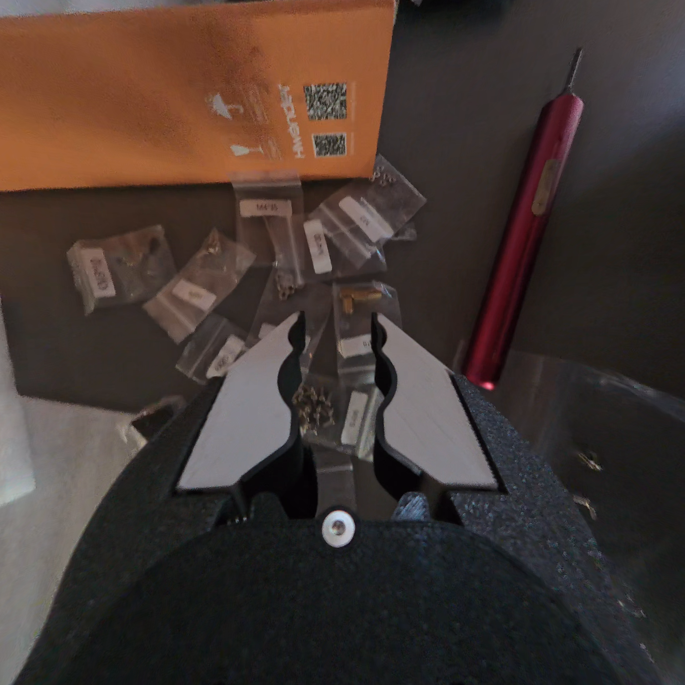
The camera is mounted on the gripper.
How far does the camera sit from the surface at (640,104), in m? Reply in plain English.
The surface at (640,104) appears at a camera distance of 0.172 m.
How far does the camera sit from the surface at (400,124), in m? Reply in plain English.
The surface at (400,124) appears at a camera distance of 0.173 m.
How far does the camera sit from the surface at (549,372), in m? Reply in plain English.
The surface at (549,372) appears at a camera distance of 0.169 m.
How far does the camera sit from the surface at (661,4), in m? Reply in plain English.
The surface at (661,4) appears at a camera distance of 0.173 m.
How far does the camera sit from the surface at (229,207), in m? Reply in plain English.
The surface at (229,207) appears at a camera distance of 0.173 m.
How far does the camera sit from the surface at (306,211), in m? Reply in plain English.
The surface at (306,211) appears at a camera distance of 0.170 m.
